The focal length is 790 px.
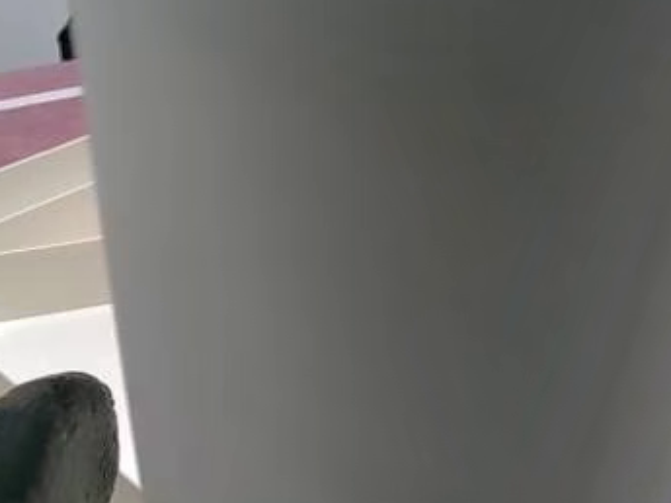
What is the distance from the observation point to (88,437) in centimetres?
8.1

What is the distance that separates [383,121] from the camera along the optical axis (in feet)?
0.188

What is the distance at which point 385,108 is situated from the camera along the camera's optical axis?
0.057 m

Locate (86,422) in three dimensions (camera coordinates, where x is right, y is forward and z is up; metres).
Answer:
(-0.027, 0.082, -0.018)

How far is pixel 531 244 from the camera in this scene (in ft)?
0.194

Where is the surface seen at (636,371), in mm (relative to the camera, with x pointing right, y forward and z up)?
(25, 67, -10)

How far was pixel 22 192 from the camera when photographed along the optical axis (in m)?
0.383

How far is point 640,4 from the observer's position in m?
0.055

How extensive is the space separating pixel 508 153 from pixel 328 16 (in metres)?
0.016

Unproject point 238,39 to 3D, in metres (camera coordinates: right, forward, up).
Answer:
(-0.007, 0.059, 0.016)

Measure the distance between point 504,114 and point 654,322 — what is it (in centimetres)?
2.3

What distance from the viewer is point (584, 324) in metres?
0.063

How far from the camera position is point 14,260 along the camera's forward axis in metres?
0.315

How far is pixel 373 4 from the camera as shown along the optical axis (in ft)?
0.180
